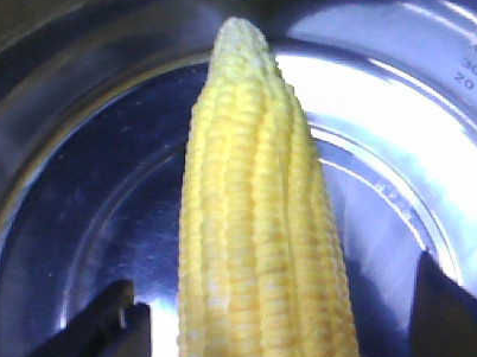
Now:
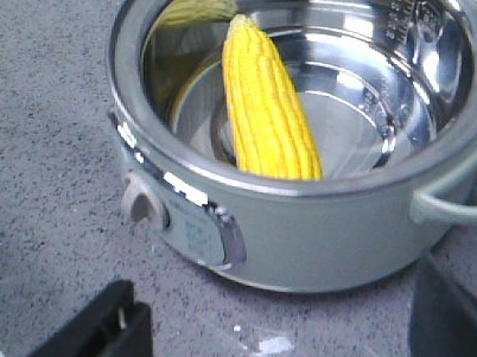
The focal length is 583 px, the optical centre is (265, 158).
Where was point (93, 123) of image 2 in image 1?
out of view
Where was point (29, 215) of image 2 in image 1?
out of view
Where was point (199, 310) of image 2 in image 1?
out of view
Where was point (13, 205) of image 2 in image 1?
out of view
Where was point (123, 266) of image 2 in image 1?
out of view
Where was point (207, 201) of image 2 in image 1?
out of view
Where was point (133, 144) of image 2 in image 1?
out of view
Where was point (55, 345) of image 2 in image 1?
on the gripper
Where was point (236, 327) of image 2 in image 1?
out of view
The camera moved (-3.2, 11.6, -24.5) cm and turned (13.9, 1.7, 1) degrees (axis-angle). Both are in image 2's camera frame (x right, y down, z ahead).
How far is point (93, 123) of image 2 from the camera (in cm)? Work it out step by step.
Match in image 1: out of view, so can't triangulate
Depth ≈ 49.0 cm
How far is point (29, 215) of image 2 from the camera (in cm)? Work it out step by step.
Match in image 1: out of view, so can't triangulate
Depth ≈ 43.9 cm
